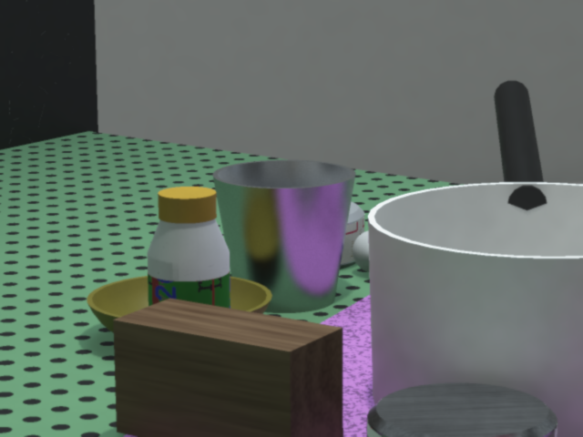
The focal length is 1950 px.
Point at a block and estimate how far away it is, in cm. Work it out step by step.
Location: (226, 373)
Opposite edges: (115, 367), (342, 367)
Apparent size = 342 - 115 = 227 px
Physical size ≈ 11.1 cm
Distance = focal length · physical size / apparent size = 1950 · 11.1 / 227 = 95.4 cm
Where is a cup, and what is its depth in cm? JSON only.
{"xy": [286, 228], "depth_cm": 114.6}
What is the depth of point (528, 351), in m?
0.91
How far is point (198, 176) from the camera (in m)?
1.56
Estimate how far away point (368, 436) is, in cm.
87.1
